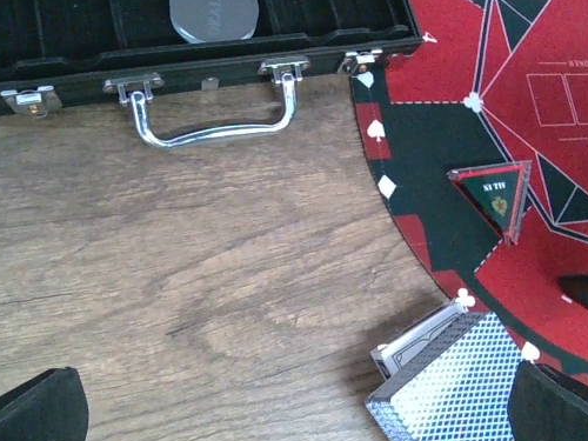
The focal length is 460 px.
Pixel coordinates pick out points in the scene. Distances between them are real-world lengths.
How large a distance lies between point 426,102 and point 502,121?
6.5 centimetres

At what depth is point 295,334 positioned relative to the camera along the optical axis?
0.942 feet

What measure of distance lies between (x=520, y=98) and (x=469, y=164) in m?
0.08

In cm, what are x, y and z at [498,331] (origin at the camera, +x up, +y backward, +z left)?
(-6.6, -27.1, -12.1)

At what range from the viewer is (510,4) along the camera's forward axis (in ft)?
1.28

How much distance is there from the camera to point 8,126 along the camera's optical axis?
0.919 ft

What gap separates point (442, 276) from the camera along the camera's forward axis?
315 mm

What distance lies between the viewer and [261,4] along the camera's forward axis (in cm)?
31.9

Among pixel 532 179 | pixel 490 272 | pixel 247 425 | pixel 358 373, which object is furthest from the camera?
pixel 532 179

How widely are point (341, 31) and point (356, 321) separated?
0.19m

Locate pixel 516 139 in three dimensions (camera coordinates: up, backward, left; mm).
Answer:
(63, -357, -173)

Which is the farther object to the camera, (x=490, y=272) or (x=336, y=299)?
(x=490, y=272)

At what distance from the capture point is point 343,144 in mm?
326

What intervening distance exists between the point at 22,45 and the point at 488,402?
350 mm

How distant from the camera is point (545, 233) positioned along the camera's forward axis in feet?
1.12

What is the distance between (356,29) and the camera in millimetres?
301

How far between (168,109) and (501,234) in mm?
249

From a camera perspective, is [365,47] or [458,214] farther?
[458,214]

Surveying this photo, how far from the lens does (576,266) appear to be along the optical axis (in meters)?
0.34

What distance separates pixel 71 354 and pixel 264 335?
11.0 cm

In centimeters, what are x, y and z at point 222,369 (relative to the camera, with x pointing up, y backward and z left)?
(-8.9, -27.3, 4.2)

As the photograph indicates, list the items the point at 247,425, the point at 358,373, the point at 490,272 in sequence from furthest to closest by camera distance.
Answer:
1. the point at 490,272
2. the point at 358,373
3. the point at 247,425

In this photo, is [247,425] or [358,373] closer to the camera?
[247,425]
